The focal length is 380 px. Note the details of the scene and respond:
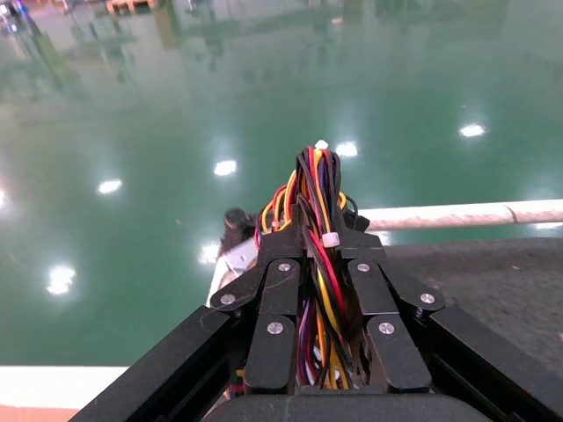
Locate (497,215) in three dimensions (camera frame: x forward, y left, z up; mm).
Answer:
(428, -246, -6)

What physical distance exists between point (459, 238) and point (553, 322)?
0.457 feet

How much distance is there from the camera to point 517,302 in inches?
15.96

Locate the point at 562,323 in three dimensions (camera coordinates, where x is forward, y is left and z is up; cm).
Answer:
(38.2, -28.9, -11.5)

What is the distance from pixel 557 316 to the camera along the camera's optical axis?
1.270 feet

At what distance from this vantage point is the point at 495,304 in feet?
1.336

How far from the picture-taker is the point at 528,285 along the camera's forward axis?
1.379ft

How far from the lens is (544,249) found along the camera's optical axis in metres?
0.457

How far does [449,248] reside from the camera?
0.475 meters

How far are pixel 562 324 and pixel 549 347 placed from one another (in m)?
0.034

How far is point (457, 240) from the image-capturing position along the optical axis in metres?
0.485

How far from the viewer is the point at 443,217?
1.422 feet

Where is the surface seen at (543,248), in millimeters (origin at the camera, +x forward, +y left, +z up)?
(459, -321, -46)

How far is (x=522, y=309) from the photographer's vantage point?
0.399 m
